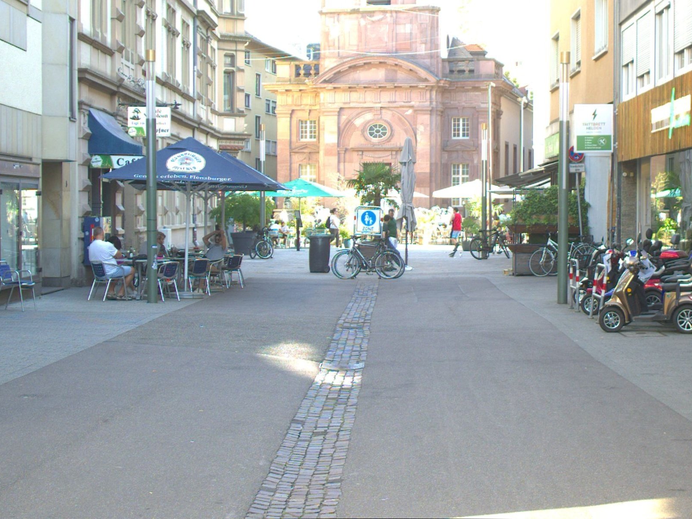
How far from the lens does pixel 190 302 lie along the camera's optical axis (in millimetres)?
26209

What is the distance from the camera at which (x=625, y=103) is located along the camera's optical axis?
30956 millimetres

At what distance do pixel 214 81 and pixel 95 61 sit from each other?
19162 mm

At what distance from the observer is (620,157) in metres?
36.7

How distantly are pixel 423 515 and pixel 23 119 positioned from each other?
19039 mm

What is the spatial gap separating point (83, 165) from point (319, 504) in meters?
22.9

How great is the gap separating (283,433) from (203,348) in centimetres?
662

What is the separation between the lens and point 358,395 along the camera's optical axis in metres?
14.0

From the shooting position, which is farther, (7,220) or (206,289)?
(206,289)

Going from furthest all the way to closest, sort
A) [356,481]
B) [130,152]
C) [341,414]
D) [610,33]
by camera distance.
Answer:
[610,33], [130,152], [341,414], [356,481]

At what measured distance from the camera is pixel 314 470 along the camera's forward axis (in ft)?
31.2

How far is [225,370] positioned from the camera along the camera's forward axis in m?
15.4

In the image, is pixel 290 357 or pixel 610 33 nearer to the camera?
pixel 290 357

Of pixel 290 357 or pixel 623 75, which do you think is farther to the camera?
pixel 623 75

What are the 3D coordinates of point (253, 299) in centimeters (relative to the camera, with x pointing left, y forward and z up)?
(174, 2787, -74)

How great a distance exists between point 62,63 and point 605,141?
37.0 feet

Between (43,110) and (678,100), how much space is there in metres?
11.4

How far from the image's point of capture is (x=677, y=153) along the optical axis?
2583cm

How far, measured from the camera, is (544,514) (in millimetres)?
7950

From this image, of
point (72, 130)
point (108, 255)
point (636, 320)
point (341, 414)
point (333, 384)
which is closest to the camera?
point (341, 414)

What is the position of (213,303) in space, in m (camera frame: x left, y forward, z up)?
(2.34, 26.29, -0.78)

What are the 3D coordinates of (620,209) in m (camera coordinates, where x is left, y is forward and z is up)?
(-6.82, 36.75, 1.23)

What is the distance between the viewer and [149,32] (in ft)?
125
